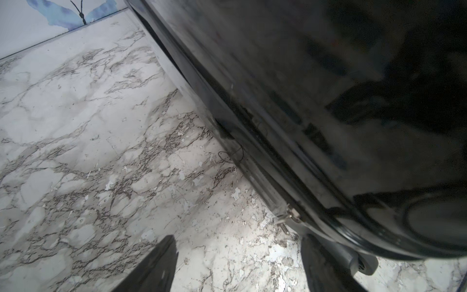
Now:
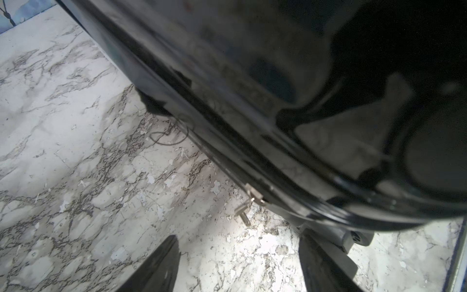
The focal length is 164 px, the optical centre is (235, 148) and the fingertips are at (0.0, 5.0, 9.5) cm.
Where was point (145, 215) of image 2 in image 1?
[173, 206]
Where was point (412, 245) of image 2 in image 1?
[412, 284]
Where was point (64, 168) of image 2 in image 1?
[112, 153]
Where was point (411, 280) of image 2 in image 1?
out of view
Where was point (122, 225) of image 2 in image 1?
[153, 211]
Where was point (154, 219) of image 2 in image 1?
[180, 211]
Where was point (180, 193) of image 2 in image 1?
[205, 193]
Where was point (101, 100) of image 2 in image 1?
[149, 100]
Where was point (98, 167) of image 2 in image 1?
[140, 157]
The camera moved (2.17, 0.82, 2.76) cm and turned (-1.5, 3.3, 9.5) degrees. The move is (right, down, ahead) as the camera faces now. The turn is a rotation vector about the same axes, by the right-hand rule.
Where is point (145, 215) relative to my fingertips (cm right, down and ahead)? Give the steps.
Same point in image 1: (173, 206)
Lens distortion: small
Corrected for the turn = (173, 206) rotated by (1.5, -3.3, -9.5) degrees = (173, 213)
Parallax in x = 173 − 145 = 28 px
Pixels from centre = 173 − 235 = -62 px
Depth = (focal length × move right − pixels from centre × move ahead) ÷ parallax = (164 × 2.17 − (-62) × 2.76) ÷ 28 = (355.88 − (-171.12)) ÷ 28 = 527 ÷ 28 = 18.8 cm
Right of the camera ≈ -10.4 cm
Down from the camera ≈ 7.3 cm
Offset = (right, down, depth) − fingertips = (-10.4, 7.3, 18.8) − (0.0, 5.0, 9.5) = (-10.4, 2.3, 9.3) cm
Between the fingers? no
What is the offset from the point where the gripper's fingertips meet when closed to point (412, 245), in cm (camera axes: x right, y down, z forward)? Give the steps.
Same point in image 1: (412, 284)
Lens distortion: small
Corrected for the turn = (412, 284) rotated by (1.5, -3.3, -9.5) degrees = (408, 242)
Parallax in x = 408 − 412 = -4 px, too small to triangulate
Estimated depth ≈ 19.9 cm
Right of the camera ≈ 21.7 cm
Down from the camera ≈ 11.1 cm
Offset = (right, down, depth) − fingertips = (21.7, 11.1, 19.9) − (0.0, 5.0, 9.5) = (21.7, 6.1, 10.4) cm
Between the fingers? no
